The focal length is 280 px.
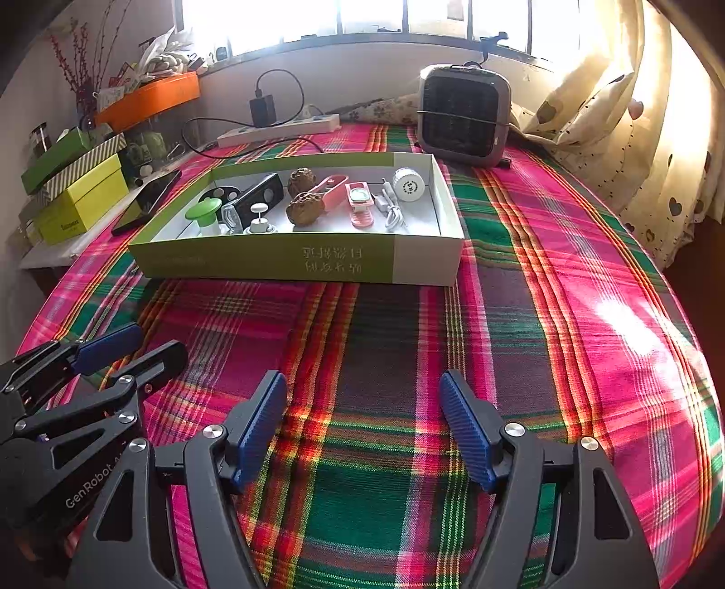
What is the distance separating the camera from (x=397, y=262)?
151 millimetres

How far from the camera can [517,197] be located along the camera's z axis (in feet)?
0.82

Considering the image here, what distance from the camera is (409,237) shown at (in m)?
0.14

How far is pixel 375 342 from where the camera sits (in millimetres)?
140

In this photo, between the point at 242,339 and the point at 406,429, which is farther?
the point at 242,339

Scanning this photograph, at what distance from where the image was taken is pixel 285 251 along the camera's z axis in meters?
0.15

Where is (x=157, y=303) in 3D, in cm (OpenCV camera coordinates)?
(-15.0, 0.0, 16.7)

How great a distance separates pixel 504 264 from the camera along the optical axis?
0.576 feet

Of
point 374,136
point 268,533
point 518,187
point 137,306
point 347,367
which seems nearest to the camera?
point 268,533

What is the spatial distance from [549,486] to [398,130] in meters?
0.54

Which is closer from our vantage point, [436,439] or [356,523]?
[356,523]

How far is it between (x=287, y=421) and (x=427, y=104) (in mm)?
360

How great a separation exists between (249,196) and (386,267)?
136 millimetres

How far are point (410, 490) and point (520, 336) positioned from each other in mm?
99

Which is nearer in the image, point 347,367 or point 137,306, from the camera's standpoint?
point 347,367

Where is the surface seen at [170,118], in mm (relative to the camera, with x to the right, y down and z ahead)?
(-439, -430, 424)

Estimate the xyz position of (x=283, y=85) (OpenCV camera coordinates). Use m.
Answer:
(-0.175, -0.500, 0.475)

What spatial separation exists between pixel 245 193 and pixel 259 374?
154mm

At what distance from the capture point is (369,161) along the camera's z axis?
0.795ft

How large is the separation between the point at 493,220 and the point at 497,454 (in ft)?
0.67

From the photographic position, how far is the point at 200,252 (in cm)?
15.8

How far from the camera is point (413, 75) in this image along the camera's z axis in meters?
0.43

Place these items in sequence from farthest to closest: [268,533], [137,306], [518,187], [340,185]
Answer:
1. [518,187]
2. [340,185]
3. [137,306]
4. [268,533]
